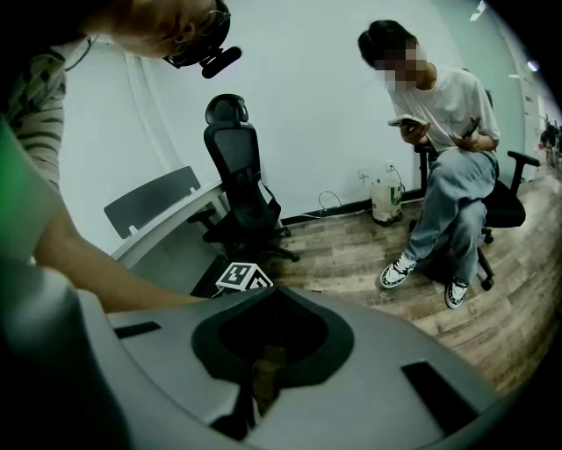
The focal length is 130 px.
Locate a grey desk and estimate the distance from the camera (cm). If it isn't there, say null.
[168, 225], 40.2 cm
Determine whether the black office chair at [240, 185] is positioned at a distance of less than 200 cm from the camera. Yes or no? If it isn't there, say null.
yes
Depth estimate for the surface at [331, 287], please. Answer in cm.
72.6 cm
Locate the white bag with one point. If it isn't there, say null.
[384, 199]
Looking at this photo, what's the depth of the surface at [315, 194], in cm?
123.2 cm
